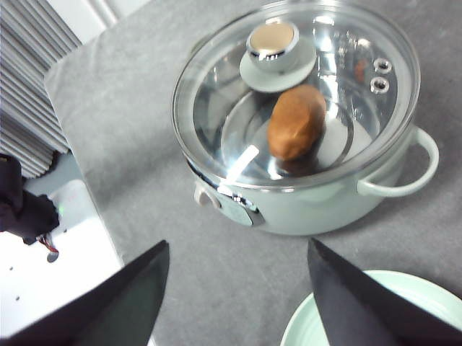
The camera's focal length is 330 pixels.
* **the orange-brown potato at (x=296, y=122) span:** 0.09 metres
